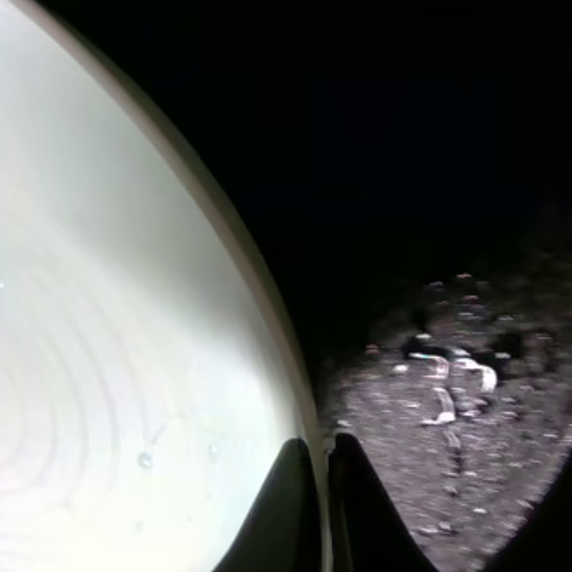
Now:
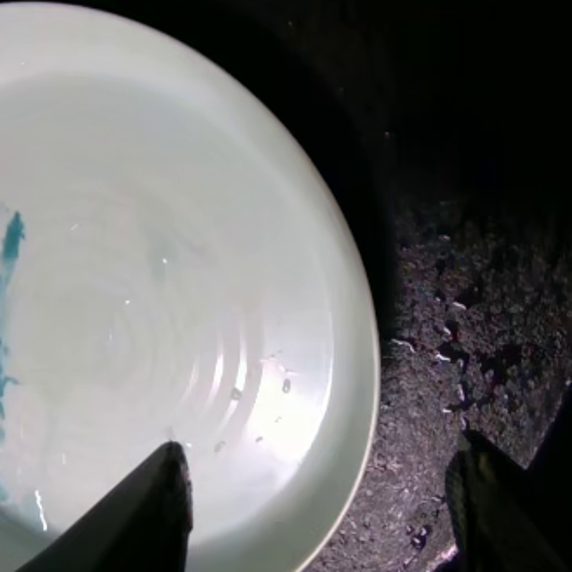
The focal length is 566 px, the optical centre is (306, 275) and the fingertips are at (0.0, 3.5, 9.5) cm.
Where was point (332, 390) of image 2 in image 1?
[270, 452]
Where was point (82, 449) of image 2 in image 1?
out of view
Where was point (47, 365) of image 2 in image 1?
out of view
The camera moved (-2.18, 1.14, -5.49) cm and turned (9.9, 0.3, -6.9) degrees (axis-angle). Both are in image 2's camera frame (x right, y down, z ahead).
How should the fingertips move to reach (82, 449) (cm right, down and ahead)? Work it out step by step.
Same point in image 1: out of view, so can't triangulate
Estimated depth ≈ 18.5 cm
Right of the camera = (x - centre x) × depth / focal length = (82 - 306) × 18.5 / 566 = -7.3 cm
Down from the camera = (y - centre y) × depth / focal length = (449 - 275) × 18.5 / 566 = 5.7 cm
From the fingertips = (right, down, depth) - fingertips = (-7.3, 5.7, 18.5) - (0.0, 3.5, 9.5) = (-7.3, 2.2, 9.0) cm
Would the fingertips close on that exact spot? no
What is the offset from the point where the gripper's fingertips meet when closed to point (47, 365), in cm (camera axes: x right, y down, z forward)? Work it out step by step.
Same point in image 1: out of view, so can't triangulate
Estimated depth ≈ 18.2 cm
Right of the camera = (x - centre x) × depth / focal length = (47 - 306) × 18.2 / 566 = -8.3 cm
Down from the camera = (y - centre y) × depth / focal length = (365 - 275) × 18.2 / 566 = 2.9 cm
From the fingertips = (right, down, depth) - fingertips = (-8.3, 2.9, 18.2) - (0.0, 3.5, 9.5) = (-8.3, -0.6, 8.7) cm
Would the fingertips close on that exact spot? no
